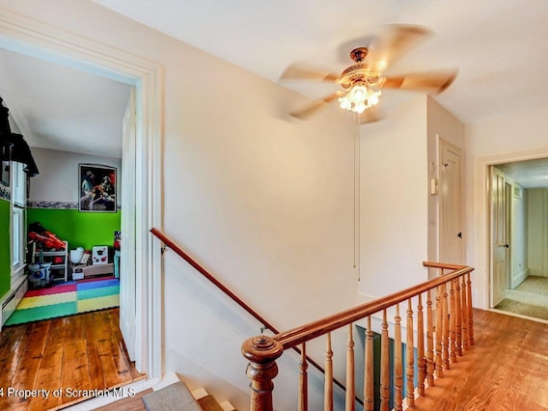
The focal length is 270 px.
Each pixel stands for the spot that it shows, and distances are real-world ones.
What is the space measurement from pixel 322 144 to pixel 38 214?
5632mm

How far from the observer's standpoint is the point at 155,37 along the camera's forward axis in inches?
79.3

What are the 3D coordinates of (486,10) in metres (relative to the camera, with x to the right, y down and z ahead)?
(1.40, -1.28, 1.74)

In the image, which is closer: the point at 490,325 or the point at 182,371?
the point at 182,371

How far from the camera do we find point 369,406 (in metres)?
1.47

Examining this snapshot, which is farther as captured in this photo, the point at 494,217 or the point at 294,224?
the point at 494,217

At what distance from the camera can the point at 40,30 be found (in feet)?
5.22

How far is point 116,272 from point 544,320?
6494 millimetres

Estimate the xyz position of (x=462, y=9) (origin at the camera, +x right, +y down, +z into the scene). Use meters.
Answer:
(1.23, -1.28, 1.73)

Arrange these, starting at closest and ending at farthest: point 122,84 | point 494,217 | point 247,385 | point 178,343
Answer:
point 178,343 < point 247,385 < point 122,84 < point 494,217

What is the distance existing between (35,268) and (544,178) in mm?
9548

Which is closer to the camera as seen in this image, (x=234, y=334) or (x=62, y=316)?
(x=234, y=334)

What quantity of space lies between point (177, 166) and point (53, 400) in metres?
1.74

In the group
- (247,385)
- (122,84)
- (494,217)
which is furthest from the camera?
(494,217)

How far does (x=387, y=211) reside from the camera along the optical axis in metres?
3.22

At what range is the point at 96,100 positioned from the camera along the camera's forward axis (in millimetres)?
3197

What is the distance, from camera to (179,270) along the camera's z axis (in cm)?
206

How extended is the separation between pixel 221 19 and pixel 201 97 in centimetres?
58

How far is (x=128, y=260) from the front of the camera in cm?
243

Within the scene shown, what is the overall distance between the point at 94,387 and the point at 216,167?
1.82 m

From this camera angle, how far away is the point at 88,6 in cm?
176

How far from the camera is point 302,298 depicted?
293 centimetres

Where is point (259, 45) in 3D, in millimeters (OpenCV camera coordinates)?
(-121, -1302, 2181)
